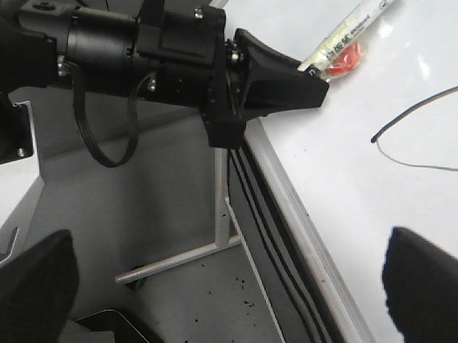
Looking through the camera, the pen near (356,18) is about 29.1 centimetres away.
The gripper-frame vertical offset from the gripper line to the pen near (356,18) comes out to 5.7 centimetres up.
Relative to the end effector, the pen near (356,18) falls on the right.
